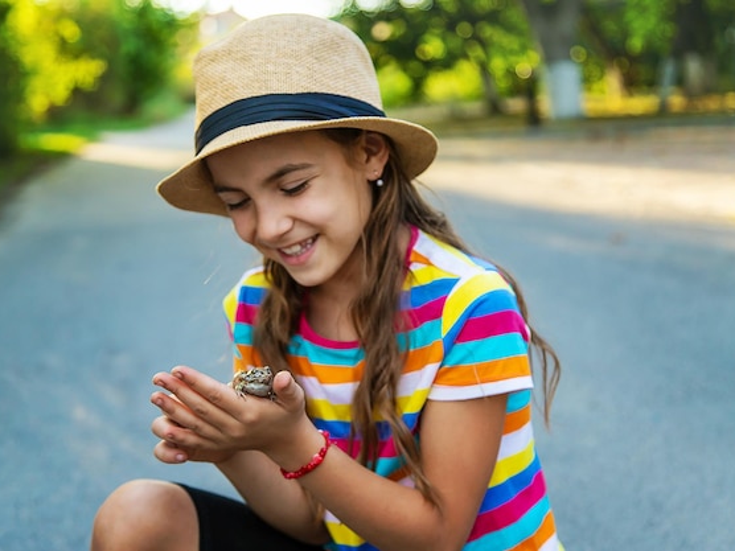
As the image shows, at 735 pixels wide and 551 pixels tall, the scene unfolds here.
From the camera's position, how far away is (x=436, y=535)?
1.73m

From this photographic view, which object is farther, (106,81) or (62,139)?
(106,81)

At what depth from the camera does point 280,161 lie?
180 cm

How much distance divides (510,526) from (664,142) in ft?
40.5

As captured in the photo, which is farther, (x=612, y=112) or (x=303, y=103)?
(x=612, y=112)

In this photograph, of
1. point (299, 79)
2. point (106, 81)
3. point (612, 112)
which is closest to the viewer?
point (299, 79)

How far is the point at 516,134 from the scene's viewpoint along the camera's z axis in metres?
17.4

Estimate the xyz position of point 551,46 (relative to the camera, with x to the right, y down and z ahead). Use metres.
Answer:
(3.47, -4.30, 18.73)

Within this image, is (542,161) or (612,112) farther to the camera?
(612,112)

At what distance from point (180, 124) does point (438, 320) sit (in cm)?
3171

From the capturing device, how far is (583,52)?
31305 millimetres

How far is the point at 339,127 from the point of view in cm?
186

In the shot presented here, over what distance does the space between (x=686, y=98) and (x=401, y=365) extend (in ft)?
69.4

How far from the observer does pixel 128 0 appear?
34.4 meters

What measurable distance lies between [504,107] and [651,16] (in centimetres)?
474

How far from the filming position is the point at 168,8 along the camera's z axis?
36848mm

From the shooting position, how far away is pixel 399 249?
6.36ft

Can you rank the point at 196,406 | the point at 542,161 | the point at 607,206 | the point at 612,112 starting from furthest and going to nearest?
the point at 612,112, the point at 542,161, the point at 607,206, the point at 196,406

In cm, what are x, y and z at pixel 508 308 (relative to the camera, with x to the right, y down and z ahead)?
(25, 6, 175)

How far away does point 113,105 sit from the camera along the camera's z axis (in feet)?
113

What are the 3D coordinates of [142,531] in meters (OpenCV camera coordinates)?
(-0.42, 0.47, 1.84)

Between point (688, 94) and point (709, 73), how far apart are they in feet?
6.34

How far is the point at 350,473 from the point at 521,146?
45.6 ft
